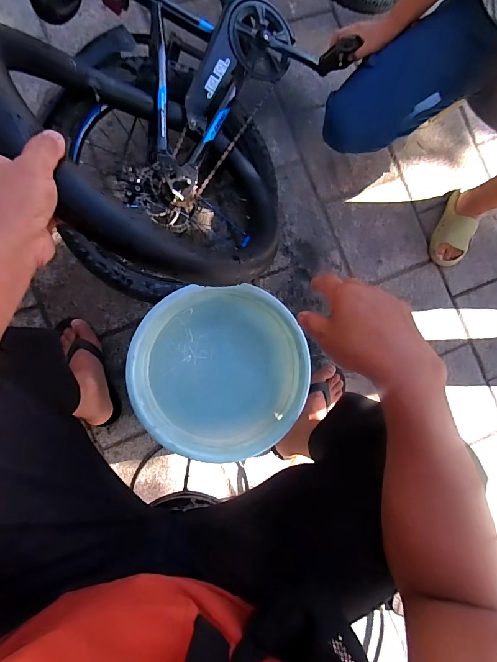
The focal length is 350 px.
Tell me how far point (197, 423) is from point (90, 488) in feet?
1.539

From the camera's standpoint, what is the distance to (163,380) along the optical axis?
891mm

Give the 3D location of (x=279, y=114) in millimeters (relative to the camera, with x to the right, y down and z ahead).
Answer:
(84, -577, 928)

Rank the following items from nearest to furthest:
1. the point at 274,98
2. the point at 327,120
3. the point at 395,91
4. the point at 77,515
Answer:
the point at 77,515, the point at 395,91, the point at 327,120, the point at 274,98

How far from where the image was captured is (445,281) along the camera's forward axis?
0.972 meters

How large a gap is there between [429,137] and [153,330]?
91.0cm

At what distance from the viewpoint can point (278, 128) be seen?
3.040 feet

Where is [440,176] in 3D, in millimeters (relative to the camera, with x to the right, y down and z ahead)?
(540, -433, 978)

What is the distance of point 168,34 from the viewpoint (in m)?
0.840

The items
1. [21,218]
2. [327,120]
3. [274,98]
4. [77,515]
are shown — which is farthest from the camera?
[274,98]

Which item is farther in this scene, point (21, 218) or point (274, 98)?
point (274, 98)

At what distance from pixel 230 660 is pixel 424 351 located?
29.1 centimetres

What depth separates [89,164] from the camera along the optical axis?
2.840 feet

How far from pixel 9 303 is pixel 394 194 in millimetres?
955

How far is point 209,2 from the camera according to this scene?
0.934m

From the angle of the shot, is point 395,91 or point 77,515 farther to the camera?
point 395,91

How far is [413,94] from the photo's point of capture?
70.7 cm

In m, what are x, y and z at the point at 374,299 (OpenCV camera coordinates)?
(0.127, -0.032, 0.352)

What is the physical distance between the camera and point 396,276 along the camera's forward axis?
960mm

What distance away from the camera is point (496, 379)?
96.2 cm

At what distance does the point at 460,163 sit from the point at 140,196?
2.915 feet

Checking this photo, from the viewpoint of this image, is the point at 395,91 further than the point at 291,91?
No

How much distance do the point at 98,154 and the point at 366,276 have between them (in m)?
0.754
